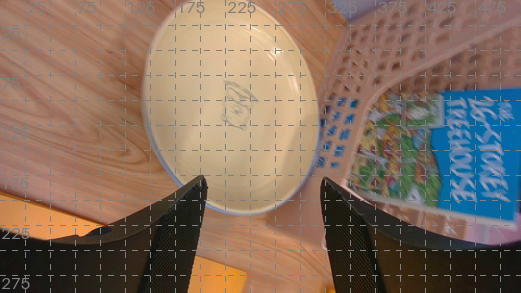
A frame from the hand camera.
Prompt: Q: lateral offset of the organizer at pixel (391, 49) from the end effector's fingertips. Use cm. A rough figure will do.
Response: 15 to the right

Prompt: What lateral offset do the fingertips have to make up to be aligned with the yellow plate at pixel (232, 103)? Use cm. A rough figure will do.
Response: 3 to the left

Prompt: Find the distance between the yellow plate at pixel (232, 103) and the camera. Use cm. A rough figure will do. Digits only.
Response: 28

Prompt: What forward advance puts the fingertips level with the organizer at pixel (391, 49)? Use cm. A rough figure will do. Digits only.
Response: 20

